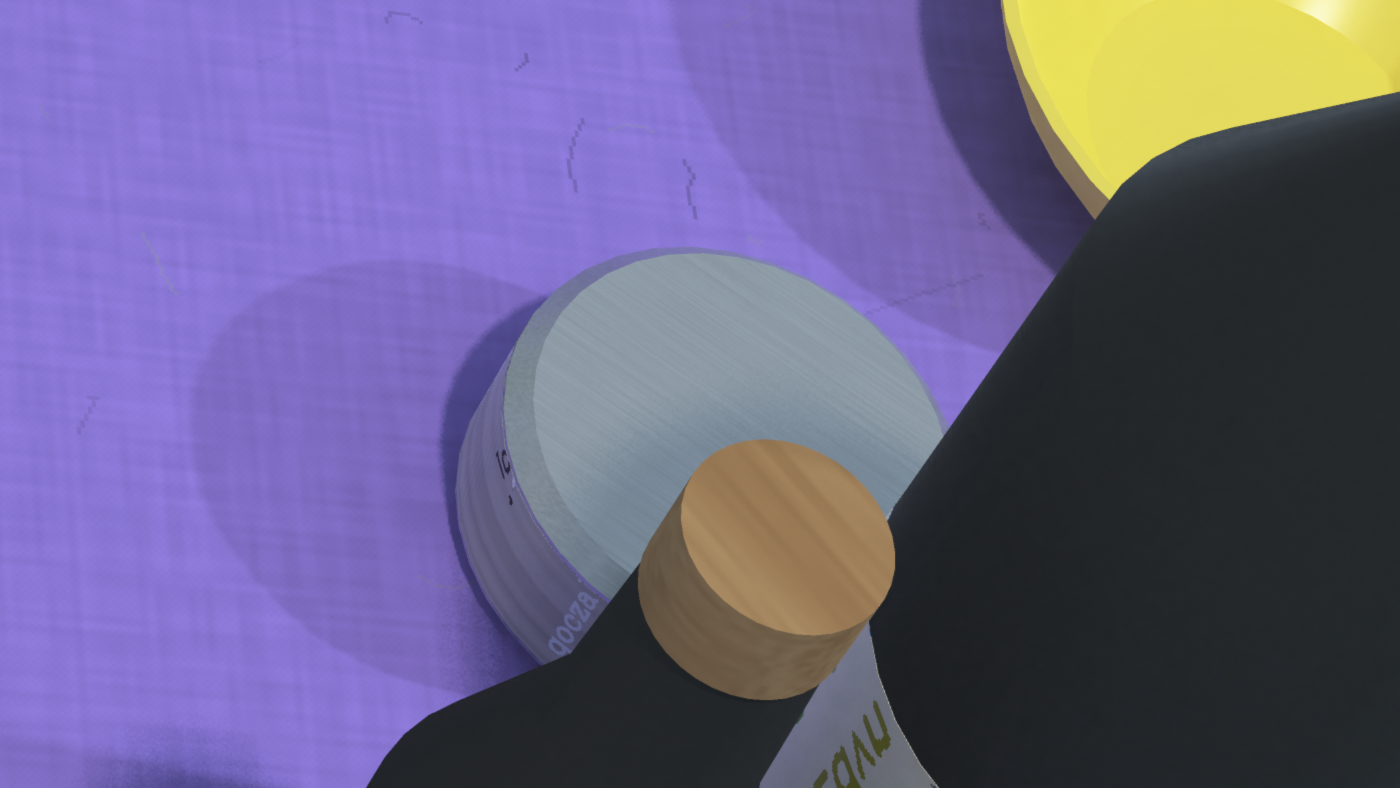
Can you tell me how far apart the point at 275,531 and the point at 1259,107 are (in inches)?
9.31

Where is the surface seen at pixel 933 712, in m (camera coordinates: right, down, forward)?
(0.034, 0.046, 0.885)

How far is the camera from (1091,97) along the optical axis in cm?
118.1

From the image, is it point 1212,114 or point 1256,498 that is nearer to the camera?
point 1256,498

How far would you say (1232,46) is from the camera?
1201 mm

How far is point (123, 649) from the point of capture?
1042 millimetres

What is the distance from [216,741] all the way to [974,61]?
23.1 cm

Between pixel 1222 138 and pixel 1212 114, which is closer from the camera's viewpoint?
pixel 1222 138

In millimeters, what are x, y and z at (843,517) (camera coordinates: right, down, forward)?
(19, 16, 813)

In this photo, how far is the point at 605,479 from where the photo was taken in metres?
1.052

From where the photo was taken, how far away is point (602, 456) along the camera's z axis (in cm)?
105.5

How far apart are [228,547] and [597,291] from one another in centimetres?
7.8

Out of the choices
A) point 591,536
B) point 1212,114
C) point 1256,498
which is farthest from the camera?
point 1212,114

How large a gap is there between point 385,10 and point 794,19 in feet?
0.272

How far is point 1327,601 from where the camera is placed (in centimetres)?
82.7

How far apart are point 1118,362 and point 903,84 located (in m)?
0.342

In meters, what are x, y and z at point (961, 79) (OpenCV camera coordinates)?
(0.050, -0.060, 1.178)

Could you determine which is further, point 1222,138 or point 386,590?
point 386,590

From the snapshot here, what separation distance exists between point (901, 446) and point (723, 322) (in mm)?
38

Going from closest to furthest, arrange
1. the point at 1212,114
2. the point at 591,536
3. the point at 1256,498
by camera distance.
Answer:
the point at 1256,498, the point at 591,536, the point at 1212,114

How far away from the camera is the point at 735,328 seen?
3.543ft

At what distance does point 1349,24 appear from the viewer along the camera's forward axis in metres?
1.213

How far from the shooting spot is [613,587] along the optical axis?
1044mm
